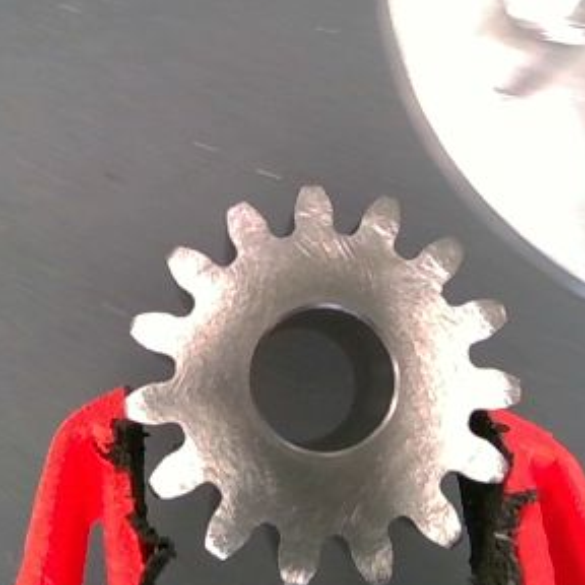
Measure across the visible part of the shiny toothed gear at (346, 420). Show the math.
Real span ~ 3.6 cm
Edge pixels: (229, 264), (438, 543)
Span in pixels = sqrt((438 - 229)**2 + (543 - 264)**2) = 349 px
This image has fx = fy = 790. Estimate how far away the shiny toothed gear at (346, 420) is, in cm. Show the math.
Distance = focal length * real span / span in pixels = 790 * 3.6 / 349 = 8.1 cm
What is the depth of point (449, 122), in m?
0.138
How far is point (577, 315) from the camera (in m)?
0.139
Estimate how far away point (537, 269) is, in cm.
14.0
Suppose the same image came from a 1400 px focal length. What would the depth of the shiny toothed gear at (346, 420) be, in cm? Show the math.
Distance = focal length * real span / span in pixels = 1400 * 3.6 / 349 = 14.4 cm
